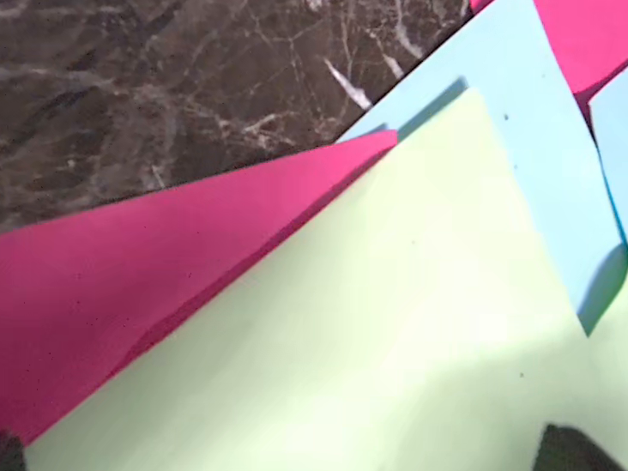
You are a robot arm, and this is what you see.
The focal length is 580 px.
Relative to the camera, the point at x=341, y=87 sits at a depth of 15.1 cm.
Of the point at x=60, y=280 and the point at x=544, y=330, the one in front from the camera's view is the point at x=60, y=280.
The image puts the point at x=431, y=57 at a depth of 17.3 cm.
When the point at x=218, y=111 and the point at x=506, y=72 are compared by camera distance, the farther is the point at x=506, y=72.
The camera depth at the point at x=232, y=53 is 13.1 cm.
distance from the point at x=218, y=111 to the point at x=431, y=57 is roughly 7.7 cm
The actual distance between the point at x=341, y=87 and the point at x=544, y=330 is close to 10.1 cm.
